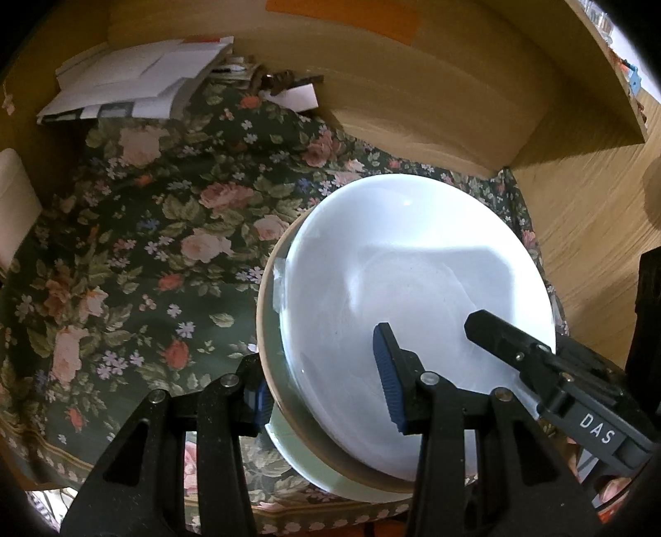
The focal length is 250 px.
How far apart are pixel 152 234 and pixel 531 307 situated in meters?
0.310

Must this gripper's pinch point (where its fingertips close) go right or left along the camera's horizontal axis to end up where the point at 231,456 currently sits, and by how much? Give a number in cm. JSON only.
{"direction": "left", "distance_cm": 2.4}

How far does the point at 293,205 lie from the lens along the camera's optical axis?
0.885ft

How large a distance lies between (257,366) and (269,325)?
16 mm

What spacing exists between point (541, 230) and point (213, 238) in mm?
521

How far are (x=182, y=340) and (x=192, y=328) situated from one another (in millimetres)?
13

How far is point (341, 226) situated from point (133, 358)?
17.6cm

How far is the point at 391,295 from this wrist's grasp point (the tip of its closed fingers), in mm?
40

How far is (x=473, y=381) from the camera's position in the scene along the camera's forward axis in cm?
11.9

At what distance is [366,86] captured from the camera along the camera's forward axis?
311 millimetres

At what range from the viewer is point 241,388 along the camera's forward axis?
0.235ft

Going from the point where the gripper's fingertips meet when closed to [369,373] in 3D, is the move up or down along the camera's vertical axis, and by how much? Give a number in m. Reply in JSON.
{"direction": "down", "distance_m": 0.019}

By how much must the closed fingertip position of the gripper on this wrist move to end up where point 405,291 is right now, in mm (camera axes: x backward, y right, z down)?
(-11, 44, -20)

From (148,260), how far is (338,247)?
0.180 meters

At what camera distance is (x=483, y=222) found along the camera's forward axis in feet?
0.431

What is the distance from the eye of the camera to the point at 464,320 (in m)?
0.138

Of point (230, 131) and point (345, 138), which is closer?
point (230, 131)

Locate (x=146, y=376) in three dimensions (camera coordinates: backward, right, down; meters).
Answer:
(-0.133, -0.131, 0.080)

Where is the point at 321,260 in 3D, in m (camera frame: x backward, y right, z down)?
(-0.111, -0.004, -0.002)

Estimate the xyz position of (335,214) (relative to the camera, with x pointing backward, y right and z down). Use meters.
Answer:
(-0.115, 0.002, -0.023)

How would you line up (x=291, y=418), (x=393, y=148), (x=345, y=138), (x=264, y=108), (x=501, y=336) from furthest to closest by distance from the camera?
1. (x=393, y=148)
2. (x=345, y=138)
3. (x=264, y=108)
4. (x=501, y=336)
5. (x=291, y=418)

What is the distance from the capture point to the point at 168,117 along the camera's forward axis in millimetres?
149

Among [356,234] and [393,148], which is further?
[393,148]

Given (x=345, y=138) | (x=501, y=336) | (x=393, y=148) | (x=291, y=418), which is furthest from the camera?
(x=393, y=148)

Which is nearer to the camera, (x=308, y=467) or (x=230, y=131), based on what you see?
(x=308, y=467)

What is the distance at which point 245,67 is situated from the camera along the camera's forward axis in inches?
8.31

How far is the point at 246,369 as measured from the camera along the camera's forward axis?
8.3 cm
